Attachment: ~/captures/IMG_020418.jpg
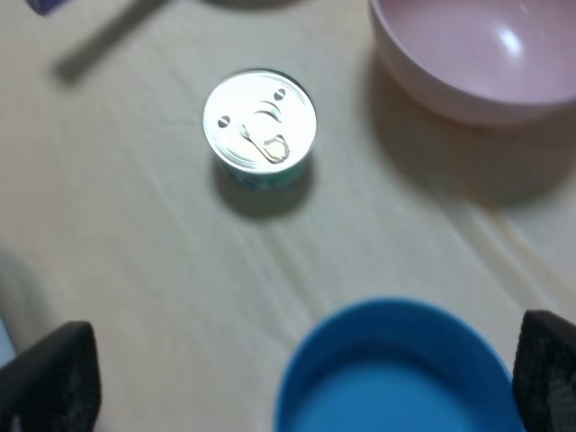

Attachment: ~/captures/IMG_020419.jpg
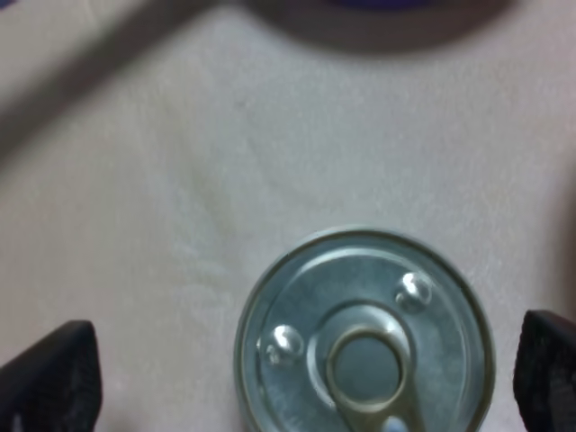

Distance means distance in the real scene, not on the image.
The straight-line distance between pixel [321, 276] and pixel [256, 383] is 3.1cm.
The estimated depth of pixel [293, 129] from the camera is 18.2cm.
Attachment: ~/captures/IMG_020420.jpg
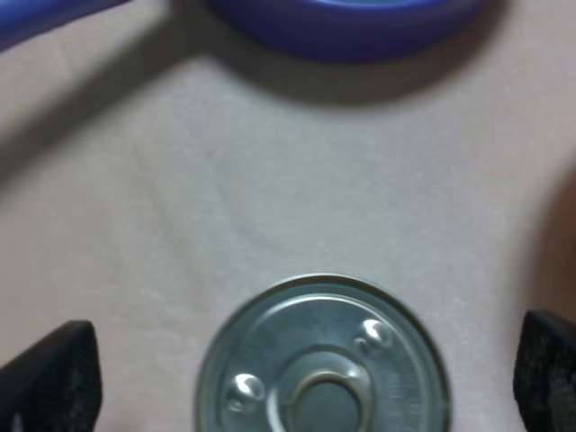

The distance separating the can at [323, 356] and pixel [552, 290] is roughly 9.1cm.
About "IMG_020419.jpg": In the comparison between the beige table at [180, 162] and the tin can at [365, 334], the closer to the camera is the tin can.
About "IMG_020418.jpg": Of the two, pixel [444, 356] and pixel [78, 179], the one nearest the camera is pixel [444, 356].
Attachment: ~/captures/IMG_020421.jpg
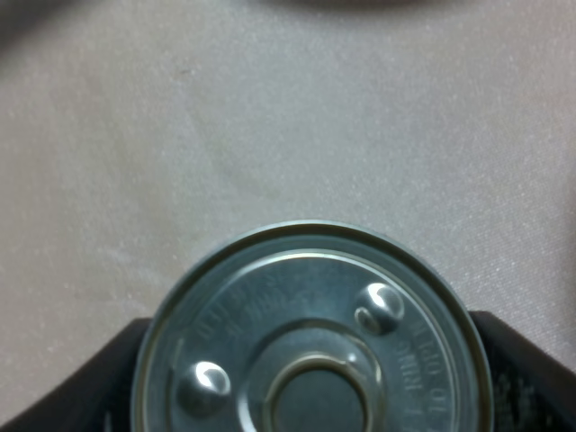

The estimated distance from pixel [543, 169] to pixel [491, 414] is 7.5cm.
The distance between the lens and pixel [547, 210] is 14.4cm.
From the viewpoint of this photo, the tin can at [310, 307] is 9.2cm away.
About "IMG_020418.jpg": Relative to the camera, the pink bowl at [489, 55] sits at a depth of 36.4cm.
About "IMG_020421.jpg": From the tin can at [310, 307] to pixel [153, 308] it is 5.4cm.
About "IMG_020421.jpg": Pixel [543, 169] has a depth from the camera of 14.6cm.
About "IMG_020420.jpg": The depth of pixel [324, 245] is 18.1cm.
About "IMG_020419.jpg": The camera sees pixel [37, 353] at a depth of 10.1cm.
